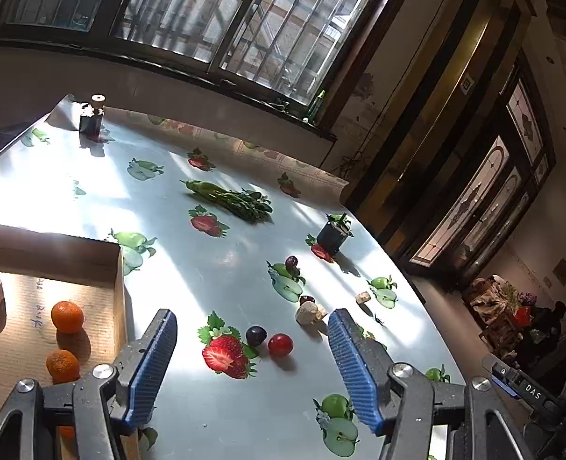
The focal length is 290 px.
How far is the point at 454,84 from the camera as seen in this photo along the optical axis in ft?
3.876

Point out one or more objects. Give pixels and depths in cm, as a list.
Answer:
- cardboard box [21,334]: 17.9 cm
- bench [208,278]: 39.5 cm
- dark plum [256,335]: 33.7 cm
- red plum [280,344]: 33.7 cm

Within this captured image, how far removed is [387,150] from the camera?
5.110 ft

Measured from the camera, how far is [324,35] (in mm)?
1309

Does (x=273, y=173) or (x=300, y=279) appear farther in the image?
(x=273, y=173)

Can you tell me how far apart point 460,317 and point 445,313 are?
373 mm

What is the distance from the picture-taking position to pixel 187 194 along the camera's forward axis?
54.7 cm

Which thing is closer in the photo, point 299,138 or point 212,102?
point 212,102

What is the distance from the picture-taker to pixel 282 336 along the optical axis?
13.54 inches

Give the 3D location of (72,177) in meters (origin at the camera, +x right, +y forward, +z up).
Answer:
(-0.369, 0.402, 0.098)

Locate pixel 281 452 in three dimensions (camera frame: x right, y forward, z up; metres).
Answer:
(0.005, 0.237, -0.234)

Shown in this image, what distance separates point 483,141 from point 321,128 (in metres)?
1.721

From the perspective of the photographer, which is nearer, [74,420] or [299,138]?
[74,420]

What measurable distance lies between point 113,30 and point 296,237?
1.328 m

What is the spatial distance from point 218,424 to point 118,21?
61.66 inches

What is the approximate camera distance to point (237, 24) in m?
1.132

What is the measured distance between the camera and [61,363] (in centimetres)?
17.1

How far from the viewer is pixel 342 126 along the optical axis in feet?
5.126
